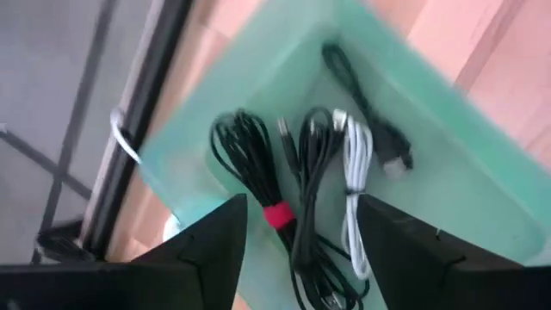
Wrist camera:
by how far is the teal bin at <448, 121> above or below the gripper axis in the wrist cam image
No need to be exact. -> 8 mm up.
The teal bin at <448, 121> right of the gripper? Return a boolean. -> True
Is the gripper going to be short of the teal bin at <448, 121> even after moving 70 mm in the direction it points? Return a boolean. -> True
